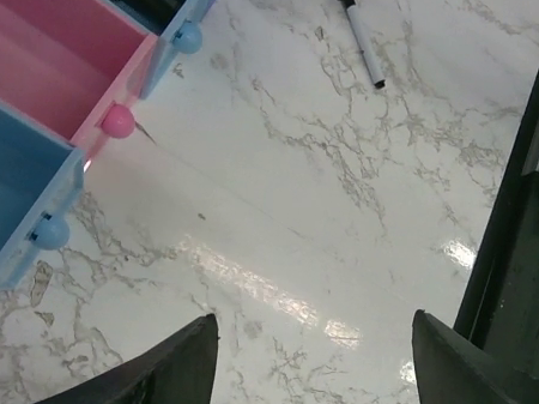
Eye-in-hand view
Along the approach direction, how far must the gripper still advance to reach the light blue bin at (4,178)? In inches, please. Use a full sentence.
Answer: The forward distance from the fingertips along the gripper's pointing direction to the light blue bin at (4,178) is 5.0 inches.
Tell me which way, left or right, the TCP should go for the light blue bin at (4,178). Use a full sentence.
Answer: The side of the gripper that the light blue bin at (4,178) is on is the left.
